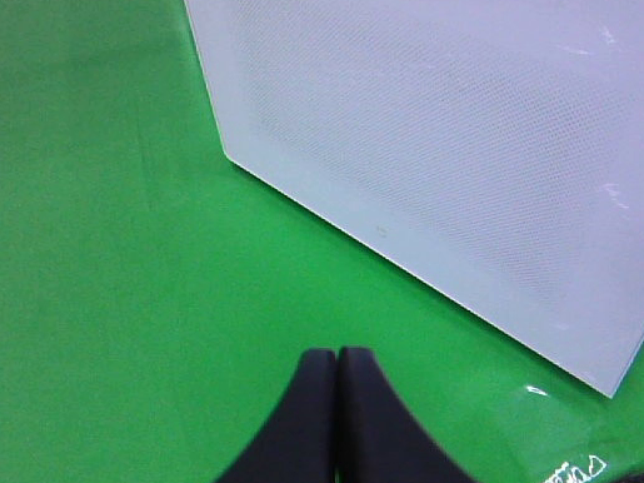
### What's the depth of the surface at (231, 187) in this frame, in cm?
approximately 51.7 cm

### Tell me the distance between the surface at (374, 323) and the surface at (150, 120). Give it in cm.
approximately 31.0 cm

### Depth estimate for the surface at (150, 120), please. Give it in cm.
approximately 58.6 cm

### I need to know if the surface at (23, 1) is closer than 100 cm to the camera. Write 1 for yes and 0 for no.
1

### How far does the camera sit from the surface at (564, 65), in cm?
approximately 24.9 cm

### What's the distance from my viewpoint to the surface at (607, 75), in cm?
approximately 23.9 cm

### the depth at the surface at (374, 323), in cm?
approximately 41.6 cm

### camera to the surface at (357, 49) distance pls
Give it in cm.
approximately 33.3 cm

